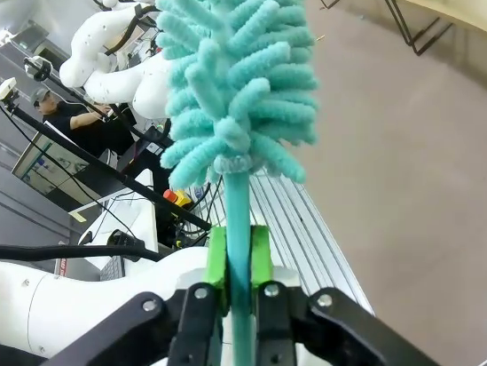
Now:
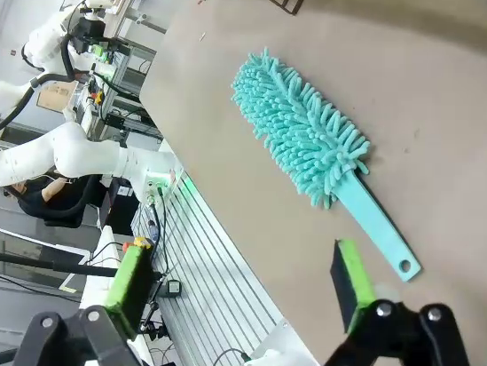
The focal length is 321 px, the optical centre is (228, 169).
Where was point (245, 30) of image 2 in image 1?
[368, 49]
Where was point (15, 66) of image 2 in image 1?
out of view
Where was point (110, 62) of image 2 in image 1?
hidden
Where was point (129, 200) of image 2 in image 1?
[153, 158]
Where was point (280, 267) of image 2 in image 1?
[362, 240]
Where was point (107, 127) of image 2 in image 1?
hidden
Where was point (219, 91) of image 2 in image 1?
[331, 88]
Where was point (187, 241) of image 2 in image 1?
hidden
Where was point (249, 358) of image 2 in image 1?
hidden
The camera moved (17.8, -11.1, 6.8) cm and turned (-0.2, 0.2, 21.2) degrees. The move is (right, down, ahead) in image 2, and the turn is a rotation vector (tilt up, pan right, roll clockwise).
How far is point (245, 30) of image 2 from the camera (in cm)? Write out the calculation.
In image 1: (368, 49)
Lens distortion: too large to triangulate
Estimated depth ≈ 64.1 cm
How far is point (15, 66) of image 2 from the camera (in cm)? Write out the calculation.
In image 1: out of view, so can't triangulate
Estimated depth ≈ 499.0 cm
